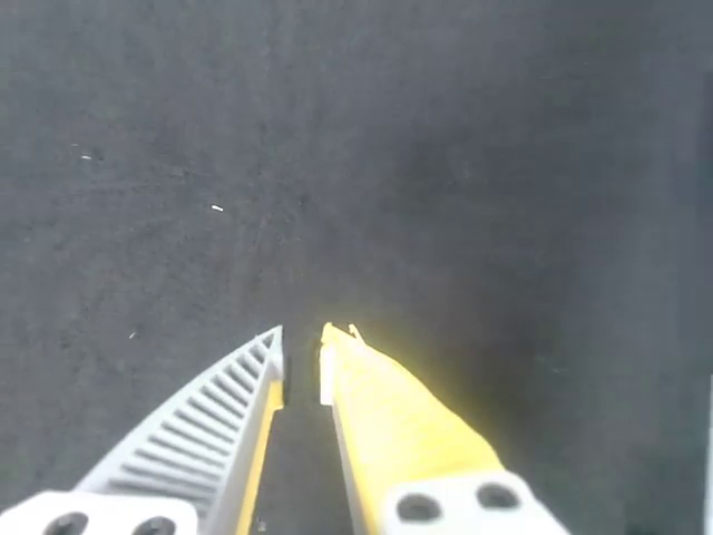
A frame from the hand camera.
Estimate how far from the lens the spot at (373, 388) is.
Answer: 4.2 in
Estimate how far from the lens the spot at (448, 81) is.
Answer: 7.5 in
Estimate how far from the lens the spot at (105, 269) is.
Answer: 7.8 in
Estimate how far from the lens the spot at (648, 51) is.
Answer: 7.5 in
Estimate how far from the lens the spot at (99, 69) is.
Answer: 7.0 in
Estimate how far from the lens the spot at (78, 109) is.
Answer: 7.1 in
